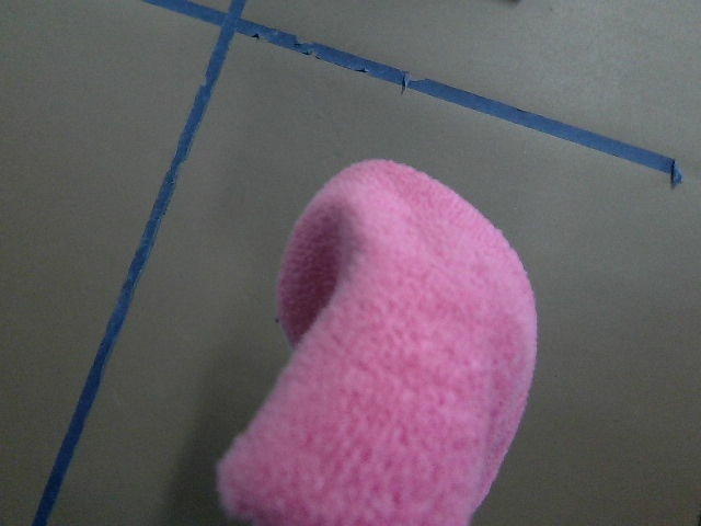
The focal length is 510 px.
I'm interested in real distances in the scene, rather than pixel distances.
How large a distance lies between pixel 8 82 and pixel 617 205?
422 millimetres

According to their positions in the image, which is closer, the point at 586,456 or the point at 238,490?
the point at 238,490

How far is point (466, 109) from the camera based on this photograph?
33.3cm

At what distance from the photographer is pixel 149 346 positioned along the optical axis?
33.8 cm

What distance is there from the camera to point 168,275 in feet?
1.115

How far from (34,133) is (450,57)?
29.0 cm

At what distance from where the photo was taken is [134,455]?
0.335m

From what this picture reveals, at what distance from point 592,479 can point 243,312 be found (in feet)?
0.805

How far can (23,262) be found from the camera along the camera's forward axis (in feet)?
1.138

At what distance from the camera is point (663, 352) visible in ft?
1.042

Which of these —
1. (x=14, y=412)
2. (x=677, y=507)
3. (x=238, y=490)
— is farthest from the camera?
(x=14, y=412)

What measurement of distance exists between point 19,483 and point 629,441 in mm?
400

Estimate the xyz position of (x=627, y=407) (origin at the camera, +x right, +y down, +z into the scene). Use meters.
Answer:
(0.173, 0.092, 0.318)

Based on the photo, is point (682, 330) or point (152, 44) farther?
point (152, 44)

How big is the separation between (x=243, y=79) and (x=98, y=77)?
103 millimetres

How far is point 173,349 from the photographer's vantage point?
337mm

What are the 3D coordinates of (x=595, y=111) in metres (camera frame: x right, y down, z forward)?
(0.157, -0.097, 0.327)

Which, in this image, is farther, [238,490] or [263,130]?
[263,130]

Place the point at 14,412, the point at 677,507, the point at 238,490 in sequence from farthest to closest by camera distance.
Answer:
the point at 14,412, the point at 677,507, the point at 238,490

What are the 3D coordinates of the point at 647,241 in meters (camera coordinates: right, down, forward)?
(0.188, -0.013, 0.321)

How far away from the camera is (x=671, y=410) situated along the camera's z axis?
0.316 m

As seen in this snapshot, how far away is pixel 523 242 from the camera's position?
1.070ft

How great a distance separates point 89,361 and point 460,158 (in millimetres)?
282
